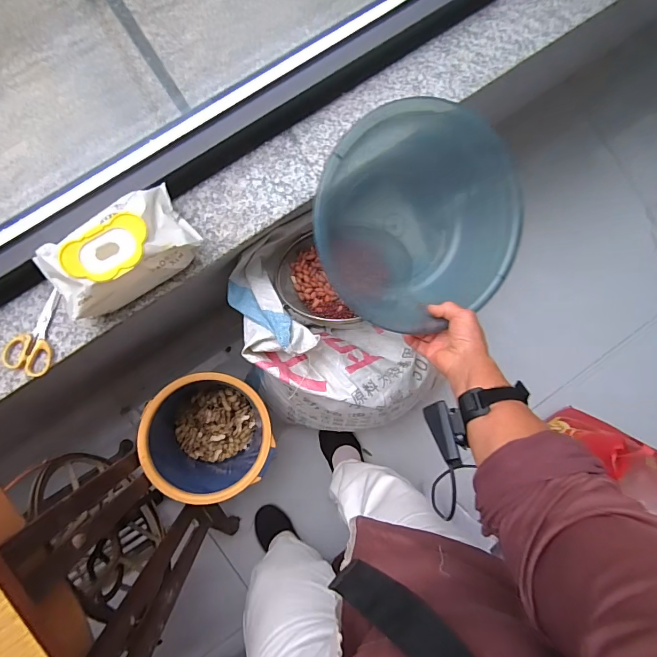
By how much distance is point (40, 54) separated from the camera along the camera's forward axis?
1210mm

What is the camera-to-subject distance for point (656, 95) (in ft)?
4.50

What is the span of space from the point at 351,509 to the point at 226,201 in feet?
2.05

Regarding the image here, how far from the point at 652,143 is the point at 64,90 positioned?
1985 mm

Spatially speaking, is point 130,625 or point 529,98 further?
point 529,98

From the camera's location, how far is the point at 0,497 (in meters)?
0.53

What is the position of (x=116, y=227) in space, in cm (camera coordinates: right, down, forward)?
(-26.3, -12.5, 49.9)

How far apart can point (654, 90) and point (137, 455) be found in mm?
1913

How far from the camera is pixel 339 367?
66.3 centimetres

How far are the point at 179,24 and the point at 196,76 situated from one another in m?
0.20

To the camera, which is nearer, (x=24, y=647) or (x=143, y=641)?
(x=24, y=647)

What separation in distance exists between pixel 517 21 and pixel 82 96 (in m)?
1.21

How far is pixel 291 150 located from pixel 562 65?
126.3cm

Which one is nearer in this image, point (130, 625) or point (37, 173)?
point (130, 625)

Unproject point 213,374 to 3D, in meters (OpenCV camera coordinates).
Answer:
(-0.229, 0.092, 0.798)

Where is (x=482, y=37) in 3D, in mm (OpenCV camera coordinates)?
(256, -483, 666)

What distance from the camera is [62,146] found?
119.0cm

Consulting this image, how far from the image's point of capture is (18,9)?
1.22 meters

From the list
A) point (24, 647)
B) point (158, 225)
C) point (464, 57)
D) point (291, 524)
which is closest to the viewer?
point (24, 647)

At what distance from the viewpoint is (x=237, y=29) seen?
1.30 m

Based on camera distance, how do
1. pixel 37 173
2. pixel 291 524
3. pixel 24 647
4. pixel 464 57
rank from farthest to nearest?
1. pixel 37 173
2. pixel 291 524
3. pixel 464 57
4. pixel 24 647

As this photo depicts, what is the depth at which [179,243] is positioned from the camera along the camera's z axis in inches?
20.99

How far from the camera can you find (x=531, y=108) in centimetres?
145.4
